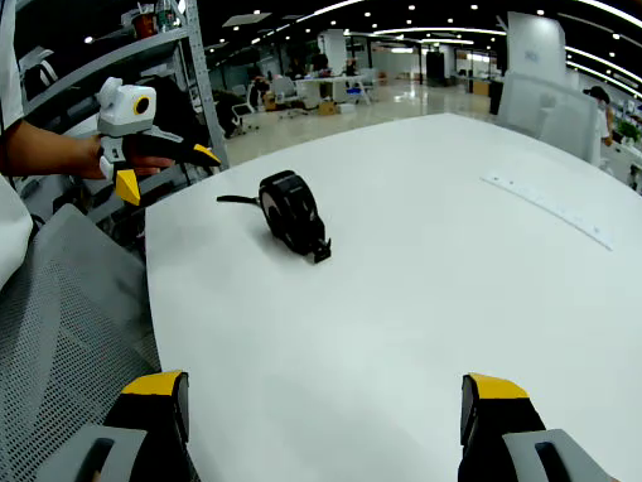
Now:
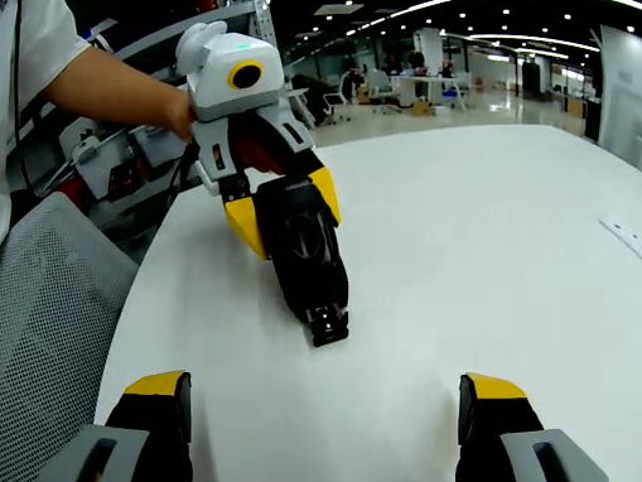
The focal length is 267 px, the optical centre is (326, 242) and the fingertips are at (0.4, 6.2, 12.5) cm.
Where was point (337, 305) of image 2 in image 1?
[321, 251]
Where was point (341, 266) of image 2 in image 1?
[320, 223]
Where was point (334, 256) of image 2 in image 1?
[316, 217]
